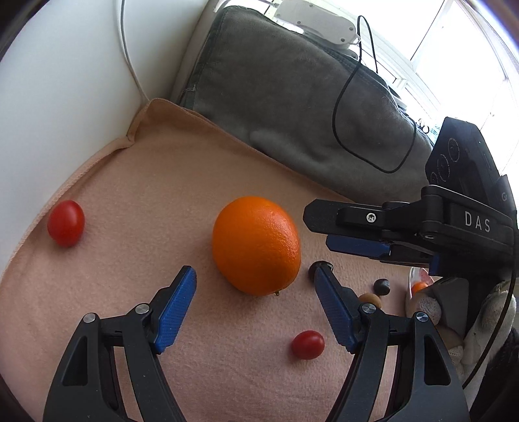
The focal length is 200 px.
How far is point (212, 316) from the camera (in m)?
0.12
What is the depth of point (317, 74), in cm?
19.9
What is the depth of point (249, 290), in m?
0.13
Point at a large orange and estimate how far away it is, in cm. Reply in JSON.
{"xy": [256, 248], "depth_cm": 12.0}
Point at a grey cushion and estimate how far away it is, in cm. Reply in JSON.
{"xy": [262, 81], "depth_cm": 21.8}
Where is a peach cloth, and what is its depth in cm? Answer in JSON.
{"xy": [152, 201], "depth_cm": 15.9}
